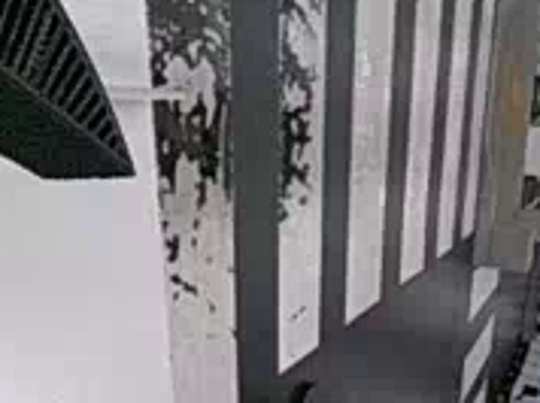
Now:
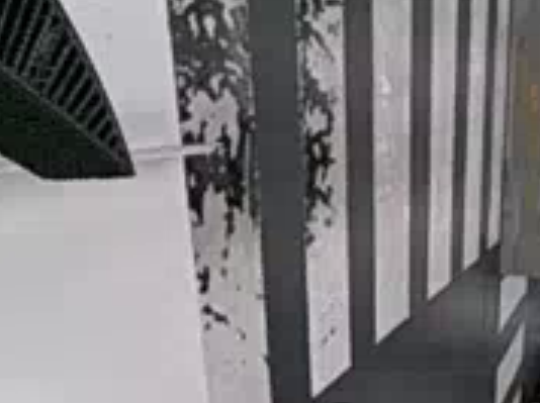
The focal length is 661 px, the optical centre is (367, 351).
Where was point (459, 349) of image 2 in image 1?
[428, 336]
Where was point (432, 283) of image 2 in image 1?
[404, 268]
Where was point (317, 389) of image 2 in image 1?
[283, 366]
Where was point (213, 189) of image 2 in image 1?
[186, 158]
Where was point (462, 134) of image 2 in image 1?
[441, 122]
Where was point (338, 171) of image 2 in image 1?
[315, 148]
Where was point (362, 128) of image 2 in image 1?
[341, 107]
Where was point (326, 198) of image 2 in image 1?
[301, 175]
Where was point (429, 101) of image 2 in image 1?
[410, 86]
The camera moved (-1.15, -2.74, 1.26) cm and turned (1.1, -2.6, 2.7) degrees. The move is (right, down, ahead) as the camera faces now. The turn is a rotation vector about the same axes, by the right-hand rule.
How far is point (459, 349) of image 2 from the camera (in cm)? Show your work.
Same point in image 1: (428, 336)
Lens distortion: small
Corrected for the turn = (428, 336) rotated by (-1.1, 2.6, -2.7) degrees = (458, 345)
Disparity in y = 345 − 349 = -4 px, too small to triangulate
Depth by eye ≈ 517.3 cm
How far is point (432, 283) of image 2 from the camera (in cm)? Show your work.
Same point in image 1: (404, 268)
Lens distortion: small
Corrected for the turn = (404, 268) rotated by (-1.1, 2.6, -2.7) degrees = (430, 278)
Disparity in y = 278 − 283 = -5 px, too small to triangulate
Depth by eye ≈ 424.9 cm
